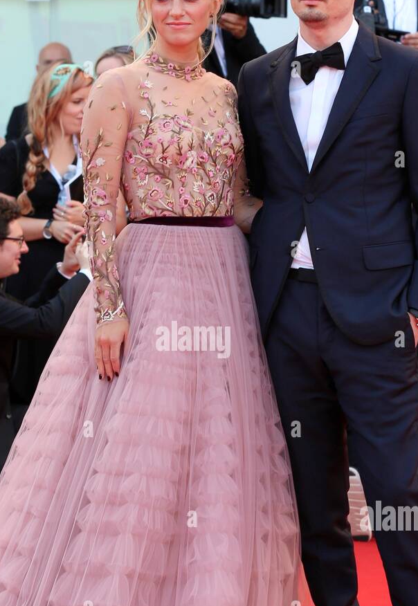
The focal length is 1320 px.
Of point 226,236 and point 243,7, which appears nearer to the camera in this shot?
point 226,236

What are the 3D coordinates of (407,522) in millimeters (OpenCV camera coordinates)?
(416, 461, 2745)

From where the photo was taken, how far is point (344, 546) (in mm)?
2927

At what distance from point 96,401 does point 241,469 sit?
0.35 m

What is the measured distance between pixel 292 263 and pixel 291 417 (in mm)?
340

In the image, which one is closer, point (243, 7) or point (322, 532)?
point (322, 532)

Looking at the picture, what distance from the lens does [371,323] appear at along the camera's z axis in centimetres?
275

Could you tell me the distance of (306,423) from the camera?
289 cm

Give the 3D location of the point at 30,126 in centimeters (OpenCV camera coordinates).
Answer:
(-74, -73, 547)

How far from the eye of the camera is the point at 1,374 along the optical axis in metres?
5.11

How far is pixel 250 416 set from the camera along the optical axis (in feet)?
9.44

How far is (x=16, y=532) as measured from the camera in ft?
9.44

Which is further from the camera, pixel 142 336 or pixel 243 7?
pixel 243 7

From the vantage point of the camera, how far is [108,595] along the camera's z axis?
106 inches

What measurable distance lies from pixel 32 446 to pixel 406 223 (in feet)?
3.16

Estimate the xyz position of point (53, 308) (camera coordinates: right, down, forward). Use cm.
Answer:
(-58, 2, 489)

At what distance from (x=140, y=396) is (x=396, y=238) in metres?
0.64

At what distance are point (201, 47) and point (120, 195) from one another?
405 millimetres

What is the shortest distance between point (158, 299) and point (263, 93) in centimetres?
51

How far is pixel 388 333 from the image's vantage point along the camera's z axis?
276 centimetres

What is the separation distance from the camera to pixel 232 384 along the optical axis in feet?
9.40
